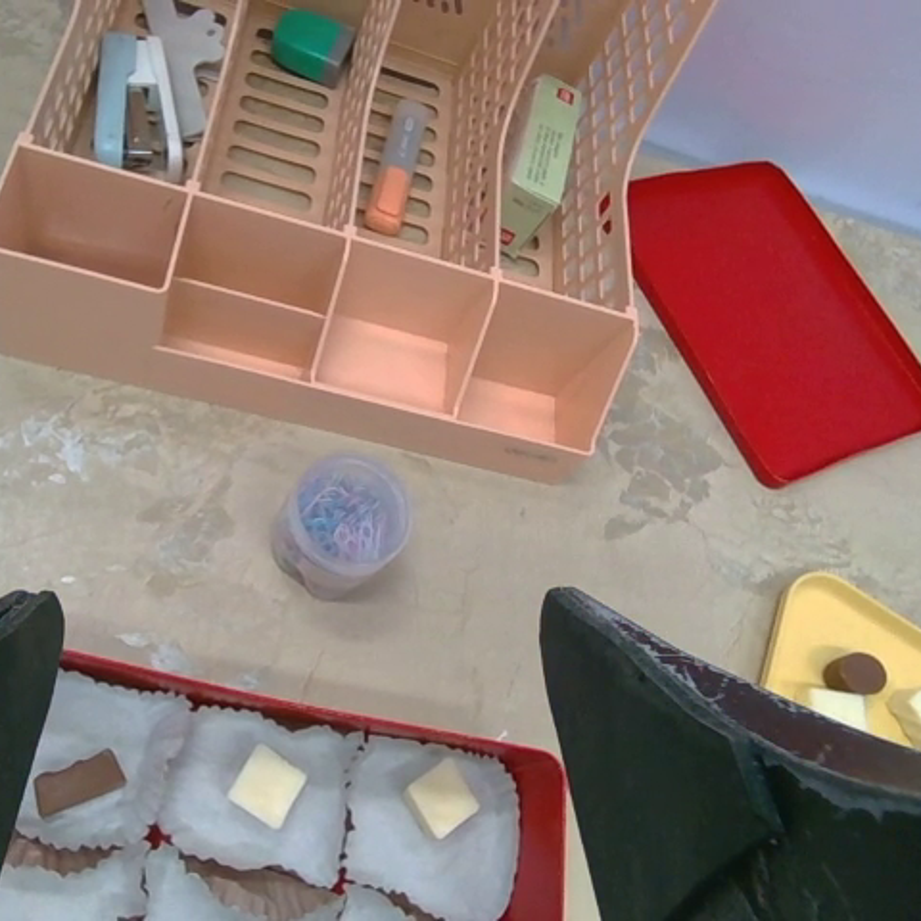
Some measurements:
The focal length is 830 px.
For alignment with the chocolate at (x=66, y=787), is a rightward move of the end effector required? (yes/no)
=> No
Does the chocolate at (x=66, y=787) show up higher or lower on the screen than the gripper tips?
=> Lower
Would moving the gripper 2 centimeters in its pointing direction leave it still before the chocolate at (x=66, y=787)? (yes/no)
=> Yes
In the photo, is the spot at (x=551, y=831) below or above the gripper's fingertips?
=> Below
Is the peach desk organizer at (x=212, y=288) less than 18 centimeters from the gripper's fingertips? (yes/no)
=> No
